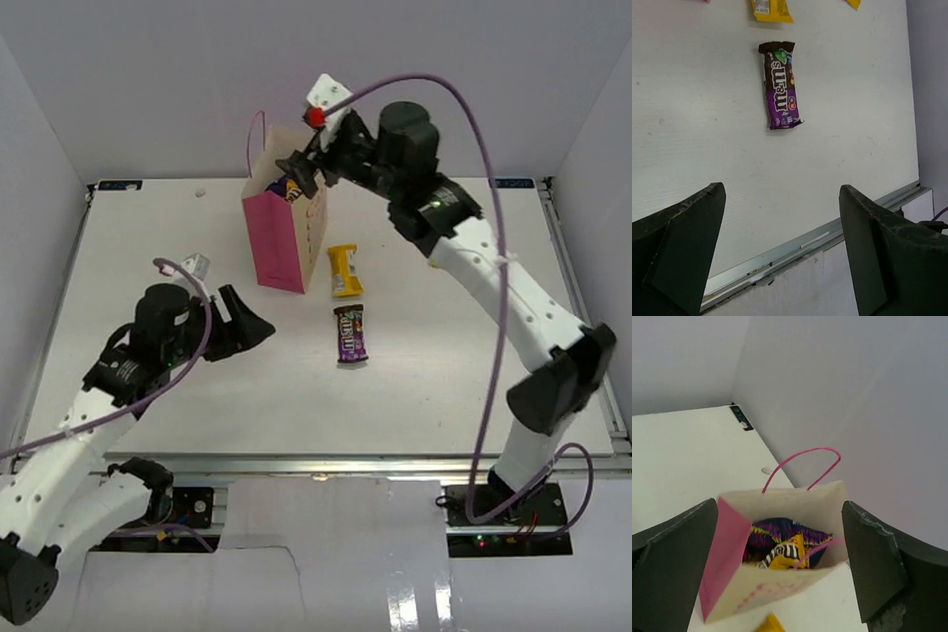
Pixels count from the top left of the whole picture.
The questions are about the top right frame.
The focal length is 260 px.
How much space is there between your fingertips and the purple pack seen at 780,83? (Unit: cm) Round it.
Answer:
26 centimeters
